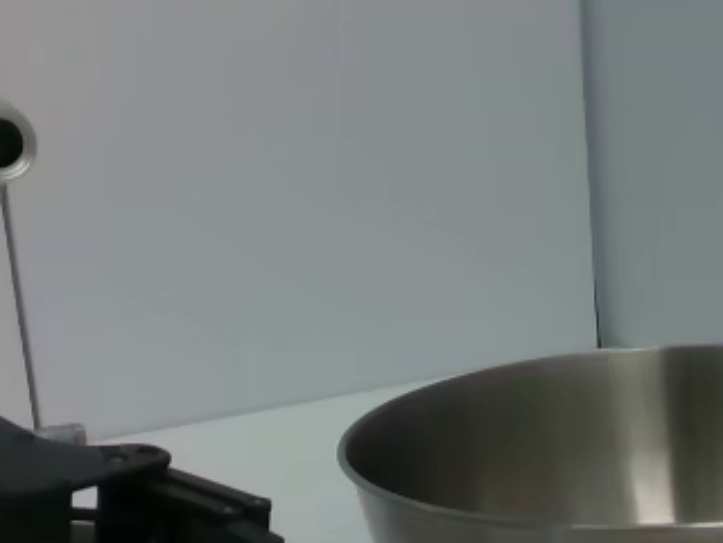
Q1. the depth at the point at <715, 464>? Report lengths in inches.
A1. 21.1 in

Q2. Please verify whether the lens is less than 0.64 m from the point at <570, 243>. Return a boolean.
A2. false

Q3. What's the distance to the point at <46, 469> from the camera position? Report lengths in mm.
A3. 387 mm

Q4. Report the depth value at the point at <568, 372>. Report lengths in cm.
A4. 55.9 cm

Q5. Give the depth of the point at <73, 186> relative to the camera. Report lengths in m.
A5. 0.880 m

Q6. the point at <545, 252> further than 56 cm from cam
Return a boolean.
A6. true

